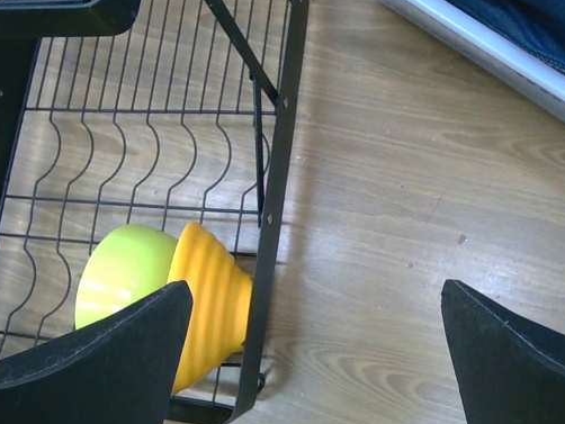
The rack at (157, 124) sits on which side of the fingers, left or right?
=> Left, no doubt.
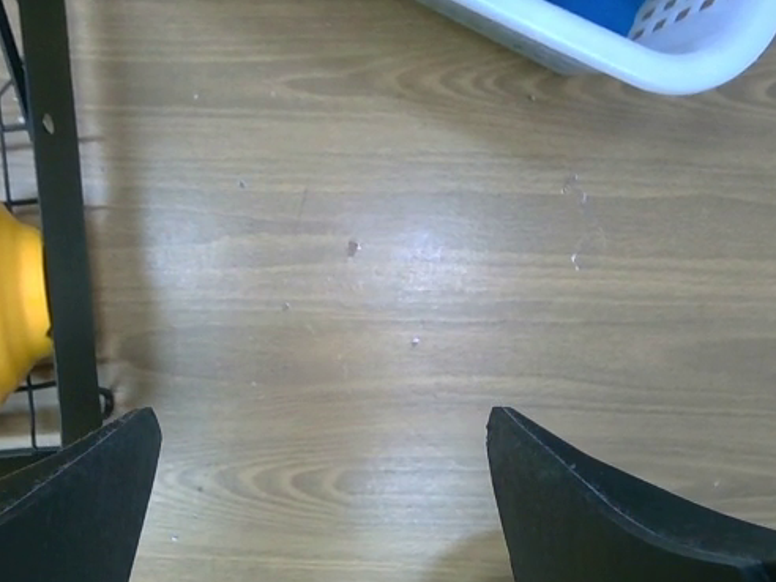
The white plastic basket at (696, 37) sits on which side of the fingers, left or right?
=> Right, no doubt.
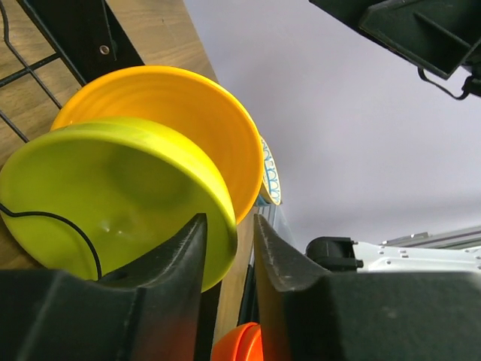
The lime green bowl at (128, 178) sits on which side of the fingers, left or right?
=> Left, no doubt.
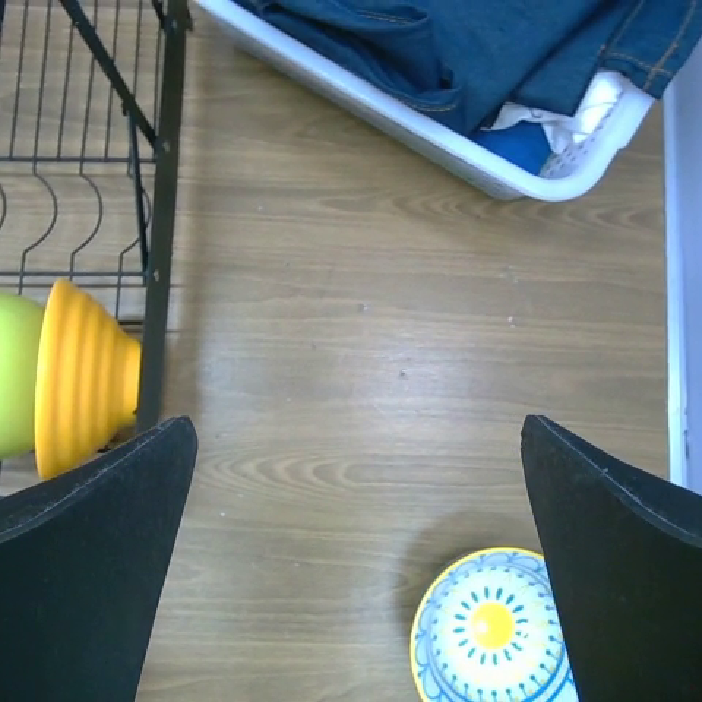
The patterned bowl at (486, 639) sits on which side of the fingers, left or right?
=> Right, no doubt.
